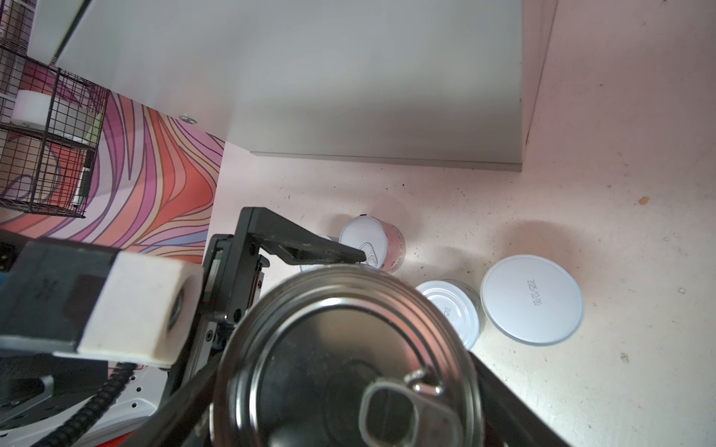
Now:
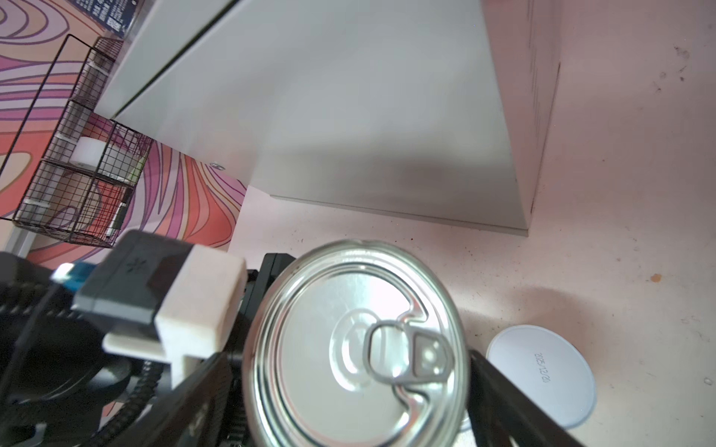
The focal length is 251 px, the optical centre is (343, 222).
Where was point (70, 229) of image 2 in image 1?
[29, 200]
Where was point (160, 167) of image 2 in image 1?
[122, 126]
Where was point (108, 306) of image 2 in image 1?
moved
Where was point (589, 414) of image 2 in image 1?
[576, 328]
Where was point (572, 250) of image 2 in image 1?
[565, 181]
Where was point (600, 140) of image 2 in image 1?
[599, 63]
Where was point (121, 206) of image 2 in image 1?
[84, 171]
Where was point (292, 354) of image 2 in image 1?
moved
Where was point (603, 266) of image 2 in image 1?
[593, 194]
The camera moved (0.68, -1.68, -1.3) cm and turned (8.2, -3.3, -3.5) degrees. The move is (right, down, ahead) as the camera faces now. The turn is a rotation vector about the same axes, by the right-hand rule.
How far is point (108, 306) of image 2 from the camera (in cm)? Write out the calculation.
In image 1: it moved, so can't triangulate
Depth: about 8.2 cm
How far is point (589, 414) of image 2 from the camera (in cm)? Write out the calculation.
In image 1: (576, 328)
Lens distortion: small, but non-square pixels can throw off triangulation
Depth: about 19.2 cm
